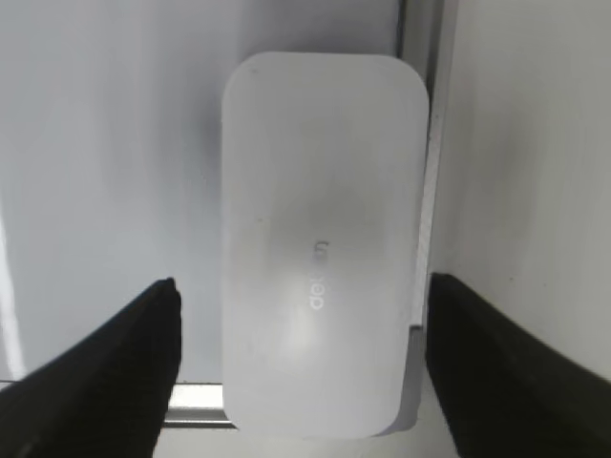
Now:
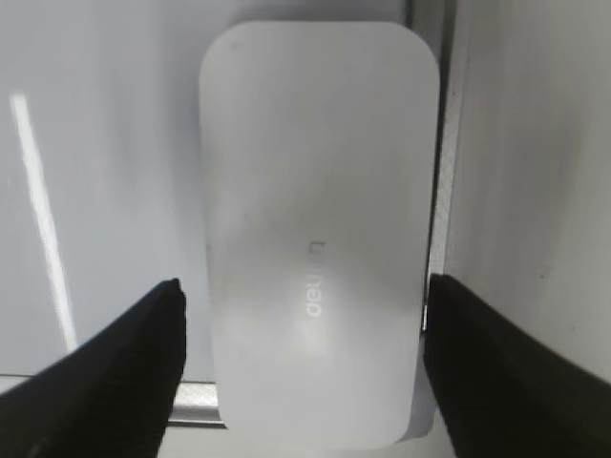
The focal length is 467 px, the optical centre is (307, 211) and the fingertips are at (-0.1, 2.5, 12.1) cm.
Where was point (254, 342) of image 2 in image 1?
[260, 337]
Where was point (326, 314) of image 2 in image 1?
[327, 309]
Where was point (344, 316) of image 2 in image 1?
[343, 309]
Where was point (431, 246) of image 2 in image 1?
[417, 249]
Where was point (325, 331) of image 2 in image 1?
[324, 326]
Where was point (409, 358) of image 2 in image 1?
[398, 352]
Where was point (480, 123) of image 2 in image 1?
[458, 142]
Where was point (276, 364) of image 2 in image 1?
[280, 358]
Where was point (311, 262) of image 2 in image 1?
[316, 260]
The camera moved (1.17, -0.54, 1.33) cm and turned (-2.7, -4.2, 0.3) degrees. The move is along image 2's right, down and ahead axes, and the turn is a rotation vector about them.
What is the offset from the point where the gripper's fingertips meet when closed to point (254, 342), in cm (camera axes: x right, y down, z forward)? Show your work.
Match in image 1: (260, 337)
Lens distortion: small
Without the rotation = (260, 337) rotated by (2.7, 4.2, -0.3) degrees = (295, 313)
Parallax in x = 295 - 254 = 41 px
Pixels from centre = 295 - 307 = -12 px
Depth = (focal length * move right - pixels from centre * move ahead) / parallax = (467 * 1.17 - (-12) * 1.33) / 41 = (546.39 - (-15.96)) / 41 = 562.35 / 41 = 13.7 cm
Right of the camera = (x - centre x) * depth / focal length = (254 - 307) * 13.7 / 467 = -1.6 cm
Down from the camera = (y - centre y) * depth / focal length = (342 - 211) * 13.7 / 467 = 3.8 cm
From the fingertips = (right, down, depth) - fingertips = (-1.6, 3.8, 13.7) - (-0.1, 2.5, 12.1) = (-1.5, 1.3, 1.6) cm
Between the fingers? no
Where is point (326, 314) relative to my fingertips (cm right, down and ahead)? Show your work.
Match in image 1: (327, 309)
Lens distortion: small
Without the rotation = (327, 309) rotated by (2.7, 4.2, -0.3) degrees = (362, 287)
Parallax in x = 362 - 326 = 36 px
Pixels from centre = 362 - 307 = 55 px
Depth = (focal length * move right - pixels from centre * move ahead) / parallax = (467 * 1.17 - 55 * 1.33) / 36 = (546.39 - 73.15) / 36 = 473.24 / 36 = 13.1 cm
Right of the camera = (x - centre x) * depth / focal length = (326 - 307) * 13.1 / 467 = 0.5 cm
Down from the camera = (y - centre y) * depth / focal length = (314 - 211) * 13.1 / 467 = 2.9 cm
From the fingertips = (right, down, depth) - fingertips = (0.5, 2.9, 13.1) - (-0.1, 2.5, 12.1) = (0.6, 0.4, 1.0) cm
Between the fingers? maybe
